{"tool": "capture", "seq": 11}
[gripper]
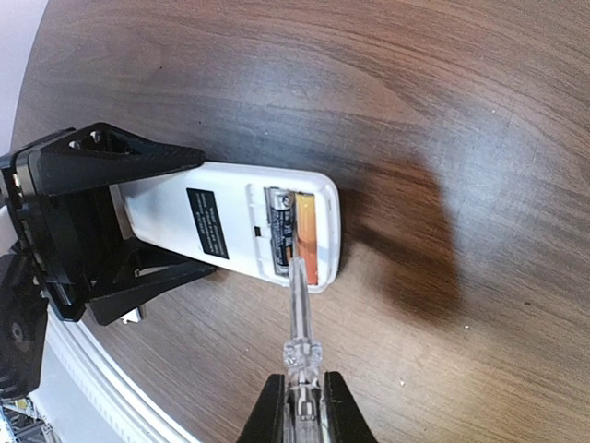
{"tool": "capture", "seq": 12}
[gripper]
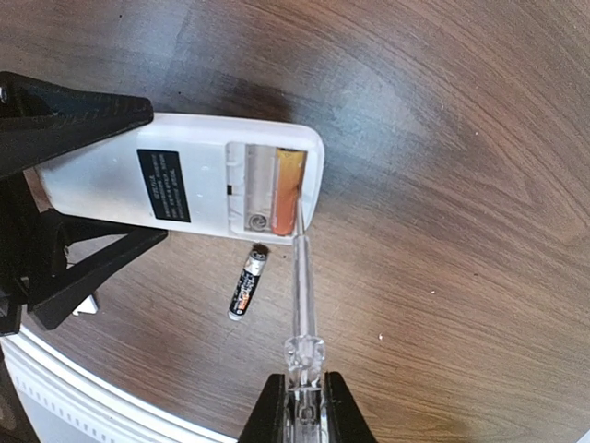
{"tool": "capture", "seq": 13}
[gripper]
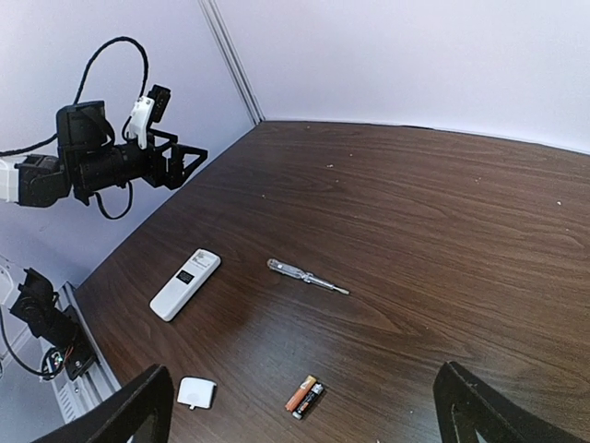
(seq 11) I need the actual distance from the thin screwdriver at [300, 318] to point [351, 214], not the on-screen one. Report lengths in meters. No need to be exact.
About 0.06 meters, straight-line.

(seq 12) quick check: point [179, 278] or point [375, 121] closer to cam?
point [375, 121]

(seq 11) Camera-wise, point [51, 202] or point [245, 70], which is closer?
It looks like point [51, 202] is nearer.

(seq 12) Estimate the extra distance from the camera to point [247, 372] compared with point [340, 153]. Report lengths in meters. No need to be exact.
Approximately 0.04 meters.

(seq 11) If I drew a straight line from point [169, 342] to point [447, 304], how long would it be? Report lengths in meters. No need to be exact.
They're about 0.19 meters apart.

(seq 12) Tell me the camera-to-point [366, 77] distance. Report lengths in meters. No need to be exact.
Roughly 0.14 meters from the viewpoint.

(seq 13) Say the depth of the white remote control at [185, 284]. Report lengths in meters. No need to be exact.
The depth is 0.45 meters.

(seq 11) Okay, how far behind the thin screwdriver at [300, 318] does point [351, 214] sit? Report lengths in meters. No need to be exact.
My estimate is 0.04 meters.

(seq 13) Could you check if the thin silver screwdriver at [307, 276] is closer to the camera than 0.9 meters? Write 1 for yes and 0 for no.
1

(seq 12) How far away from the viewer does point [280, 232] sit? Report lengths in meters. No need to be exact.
Approximately 0.13 meters.

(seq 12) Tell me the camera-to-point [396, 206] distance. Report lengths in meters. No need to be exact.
It's roughly 0.16 meters from the lens.

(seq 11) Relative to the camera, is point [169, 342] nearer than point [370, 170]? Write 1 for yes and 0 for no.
0

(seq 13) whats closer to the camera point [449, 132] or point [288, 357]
I'd say point [288, 357].

